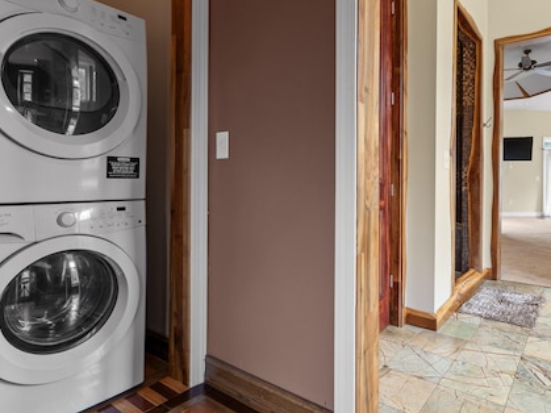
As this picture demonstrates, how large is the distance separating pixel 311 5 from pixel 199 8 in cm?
62

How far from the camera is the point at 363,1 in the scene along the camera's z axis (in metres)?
1.17

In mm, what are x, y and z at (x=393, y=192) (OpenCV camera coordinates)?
(793, -93, 2307)

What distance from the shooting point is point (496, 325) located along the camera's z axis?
227 centimetres

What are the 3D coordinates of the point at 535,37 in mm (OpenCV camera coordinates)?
(2386, -1550, 2924)

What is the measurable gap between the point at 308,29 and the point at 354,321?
3.44 feet

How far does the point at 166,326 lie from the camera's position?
2069 mm

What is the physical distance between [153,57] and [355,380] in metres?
1.89

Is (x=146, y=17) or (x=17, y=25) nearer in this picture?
(x=17, y=25)

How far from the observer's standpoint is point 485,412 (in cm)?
143

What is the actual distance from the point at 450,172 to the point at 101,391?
237 cm

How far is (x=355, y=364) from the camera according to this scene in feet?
4.05

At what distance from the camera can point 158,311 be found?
2111mm

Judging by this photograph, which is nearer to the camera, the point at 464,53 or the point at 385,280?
the point at 385,280

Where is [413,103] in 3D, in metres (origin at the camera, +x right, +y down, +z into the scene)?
(0.94, -0.70, 2.30)

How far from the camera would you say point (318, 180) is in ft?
4.23

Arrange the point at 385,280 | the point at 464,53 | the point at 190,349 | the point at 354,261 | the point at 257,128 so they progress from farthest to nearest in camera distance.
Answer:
the point at 464,53, the point at 385,280, the point at 190,349, the point at 257,128, the point at 354,261

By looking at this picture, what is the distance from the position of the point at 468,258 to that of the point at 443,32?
1.99 m

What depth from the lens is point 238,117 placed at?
5.10ft

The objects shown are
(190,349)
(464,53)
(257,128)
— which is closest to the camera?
(257,128)

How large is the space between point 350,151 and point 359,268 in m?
0.40

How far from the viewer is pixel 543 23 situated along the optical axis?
289 cm

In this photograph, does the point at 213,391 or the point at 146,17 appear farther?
the point at 146,17
